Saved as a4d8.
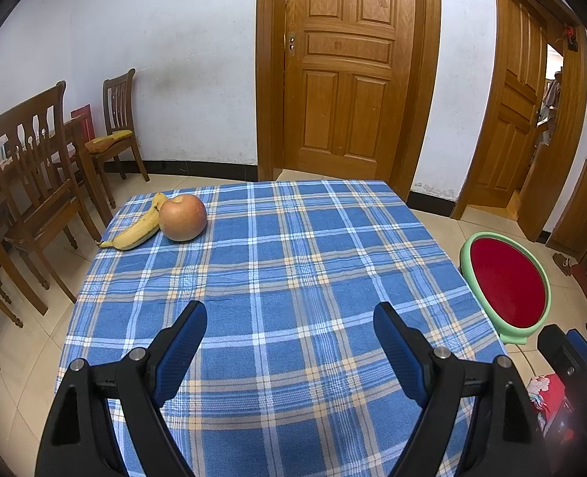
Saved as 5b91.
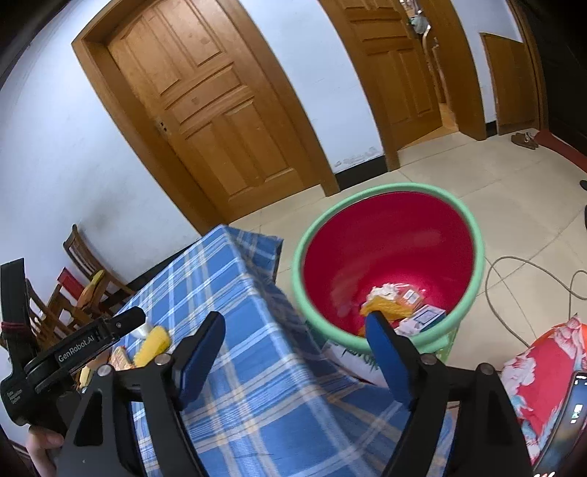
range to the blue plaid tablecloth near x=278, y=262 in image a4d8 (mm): 310
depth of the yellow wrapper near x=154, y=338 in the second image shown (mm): 278
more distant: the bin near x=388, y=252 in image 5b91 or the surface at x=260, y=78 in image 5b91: surface at x=260, y=78 in image 5b91
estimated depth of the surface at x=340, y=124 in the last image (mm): 1076
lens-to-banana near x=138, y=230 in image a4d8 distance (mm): 304
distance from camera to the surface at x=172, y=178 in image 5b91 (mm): 1206
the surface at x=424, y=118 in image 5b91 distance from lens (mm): 1334
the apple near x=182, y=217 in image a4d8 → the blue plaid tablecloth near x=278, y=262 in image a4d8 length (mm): 142
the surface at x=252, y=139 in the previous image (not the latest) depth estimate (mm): 1389
